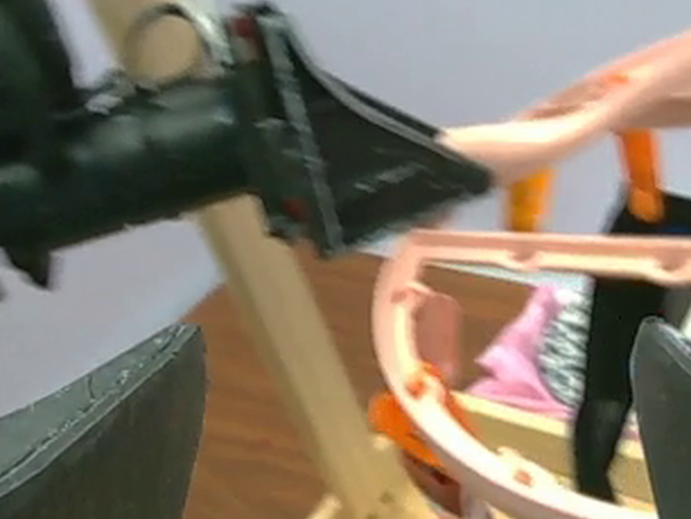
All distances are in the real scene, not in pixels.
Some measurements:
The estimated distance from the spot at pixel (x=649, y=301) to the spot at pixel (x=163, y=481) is 389 millimetres.
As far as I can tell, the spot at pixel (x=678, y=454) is 116 millimetres from the camera.
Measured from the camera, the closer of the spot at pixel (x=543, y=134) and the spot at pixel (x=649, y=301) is the spot at pixel (x=543, y=134).
